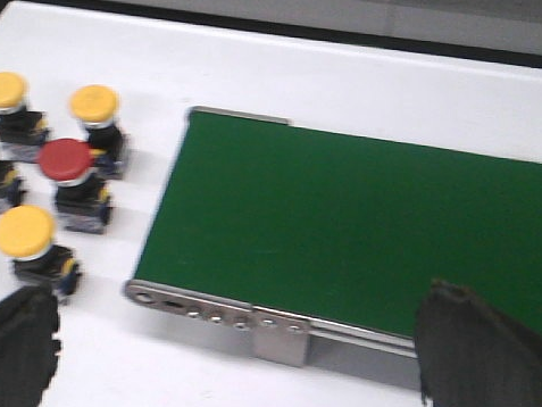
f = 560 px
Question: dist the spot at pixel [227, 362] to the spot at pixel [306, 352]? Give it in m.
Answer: 0.054 m

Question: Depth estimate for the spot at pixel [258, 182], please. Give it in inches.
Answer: 15.1 in

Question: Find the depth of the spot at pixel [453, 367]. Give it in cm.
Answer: 10.7 cm

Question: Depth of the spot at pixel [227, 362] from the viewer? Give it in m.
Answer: 0.380 m

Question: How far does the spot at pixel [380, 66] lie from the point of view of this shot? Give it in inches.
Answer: 22.1 in

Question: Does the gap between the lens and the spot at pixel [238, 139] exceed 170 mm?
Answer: yes

